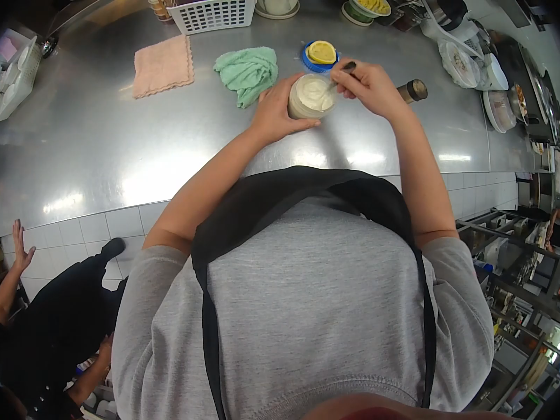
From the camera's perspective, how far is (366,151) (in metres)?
0.405

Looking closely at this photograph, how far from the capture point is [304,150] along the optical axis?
395 mm

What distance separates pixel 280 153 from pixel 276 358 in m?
0.337

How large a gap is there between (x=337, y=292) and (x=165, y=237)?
205mm

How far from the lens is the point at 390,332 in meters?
0.126

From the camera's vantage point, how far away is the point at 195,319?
0.418 ft

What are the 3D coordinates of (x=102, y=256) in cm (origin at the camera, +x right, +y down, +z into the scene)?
(-125.7, 32.0, 111.0)

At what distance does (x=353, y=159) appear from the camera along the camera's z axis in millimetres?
407

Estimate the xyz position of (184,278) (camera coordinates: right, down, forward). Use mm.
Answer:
(-72, 51, 145)

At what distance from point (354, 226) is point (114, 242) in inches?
60.13

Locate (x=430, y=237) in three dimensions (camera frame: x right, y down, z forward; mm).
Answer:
(213, 38, 249)

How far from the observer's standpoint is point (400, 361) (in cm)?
10.9

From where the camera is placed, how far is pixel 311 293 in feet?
0.493

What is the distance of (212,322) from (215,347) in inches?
0.67

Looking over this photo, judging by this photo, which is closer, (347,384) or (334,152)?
(347,384)

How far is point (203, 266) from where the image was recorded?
0.147m

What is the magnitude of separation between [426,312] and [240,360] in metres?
0.149

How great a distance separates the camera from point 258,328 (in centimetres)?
13.0

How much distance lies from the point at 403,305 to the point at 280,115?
30.7 cm

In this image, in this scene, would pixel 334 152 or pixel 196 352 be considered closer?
pixel 196 352
